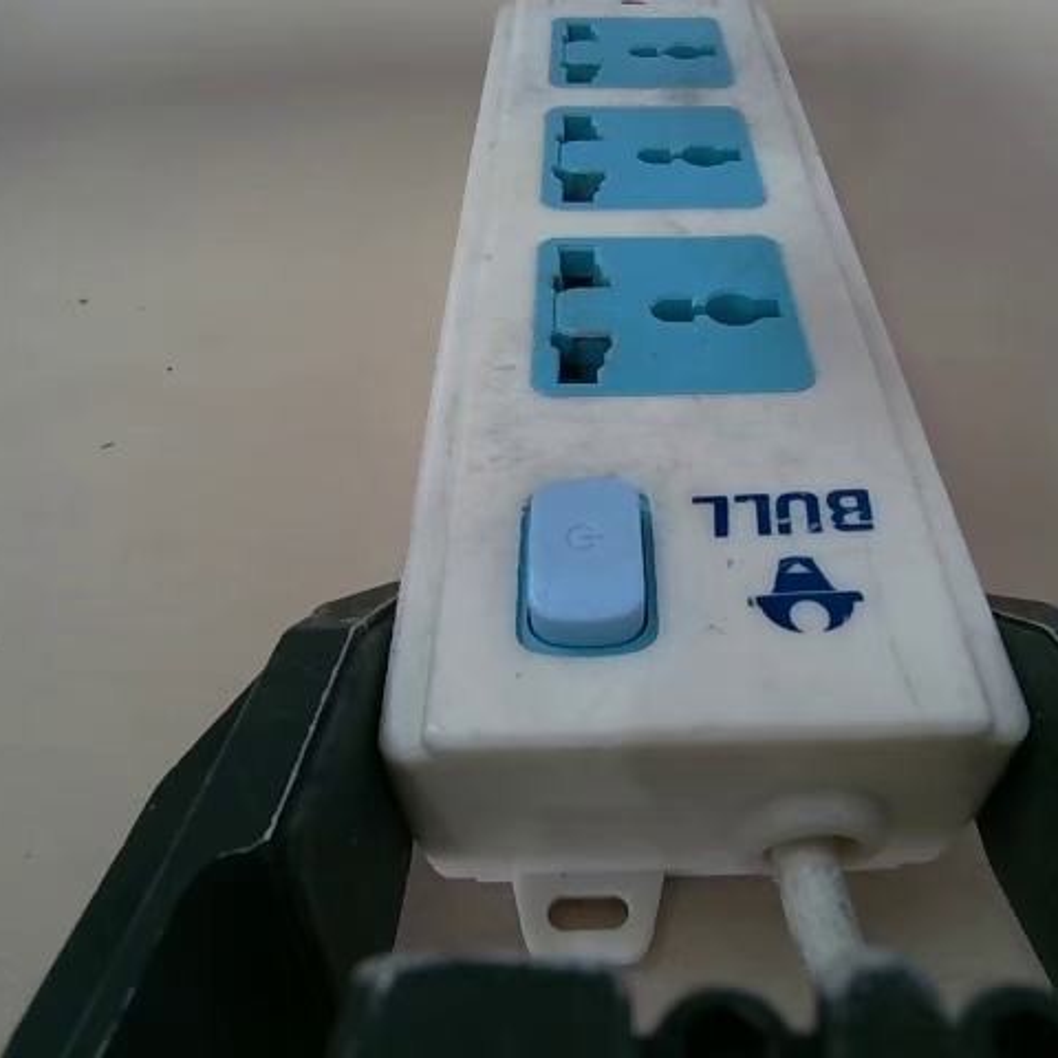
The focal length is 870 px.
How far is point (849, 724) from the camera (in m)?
0.069
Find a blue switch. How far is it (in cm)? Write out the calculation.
Location: (585, 578)
Opposite edges: (525, 564), (644, 564)
Apparent size = 644 - 525 = 119 px
True size ≈ 1.0 cm
Distance from the camera = focal length · true size / apparent size = 870 · 1.0 / 119 = 7.3 cm
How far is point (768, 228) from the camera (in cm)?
11.6
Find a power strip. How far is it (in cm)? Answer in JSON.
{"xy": [697, 640], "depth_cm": 7.4}
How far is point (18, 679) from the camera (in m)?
0.117
